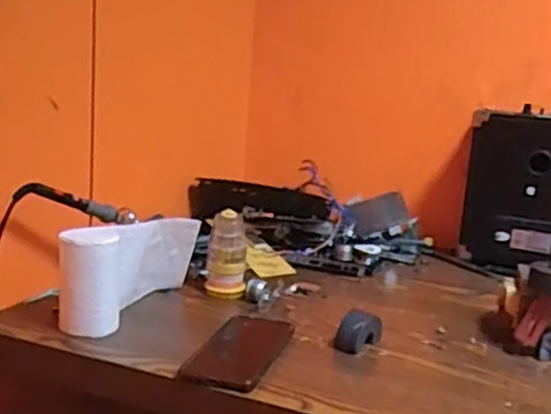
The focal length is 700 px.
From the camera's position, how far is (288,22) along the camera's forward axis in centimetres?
116.7

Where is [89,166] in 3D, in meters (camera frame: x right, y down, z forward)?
(-0.228, -0.050, 0.863)

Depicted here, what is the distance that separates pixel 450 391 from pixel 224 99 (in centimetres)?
64.5

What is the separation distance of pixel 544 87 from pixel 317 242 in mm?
414

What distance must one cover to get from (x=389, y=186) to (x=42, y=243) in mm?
607

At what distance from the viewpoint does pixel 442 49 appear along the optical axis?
1120mm

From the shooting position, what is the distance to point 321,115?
3.882ft

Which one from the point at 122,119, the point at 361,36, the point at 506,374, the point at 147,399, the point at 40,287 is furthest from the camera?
the point at 361,36

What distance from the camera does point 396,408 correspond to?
63.1 centimetres

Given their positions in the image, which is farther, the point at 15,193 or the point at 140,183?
the point at 140,183

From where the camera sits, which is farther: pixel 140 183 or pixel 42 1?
pixel 140 183

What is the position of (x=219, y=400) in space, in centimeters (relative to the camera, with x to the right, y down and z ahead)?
(-8.7, 30.4, 110.7)

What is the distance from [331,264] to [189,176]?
262 mm

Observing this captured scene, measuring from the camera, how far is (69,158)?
0.827 metres

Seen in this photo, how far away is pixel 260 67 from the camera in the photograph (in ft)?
3.906

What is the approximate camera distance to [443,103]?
113.5 centimetres

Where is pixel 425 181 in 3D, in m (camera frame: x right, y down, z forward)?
(0.248, -0.043, 1.163)

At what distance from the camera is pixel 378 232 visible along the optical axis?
1098mm

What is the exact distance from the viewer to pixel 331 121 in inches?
46.55

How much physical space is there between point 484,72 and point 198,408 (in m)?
0.686

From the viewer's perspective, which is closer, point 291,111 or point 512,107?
point 512,107

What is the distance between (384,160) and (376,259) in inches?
7.78

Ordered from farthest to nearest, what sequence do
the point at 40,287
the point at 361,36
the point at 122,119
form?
1. the point at 361,36
2. the point at 122,119
3. the point at 40,287
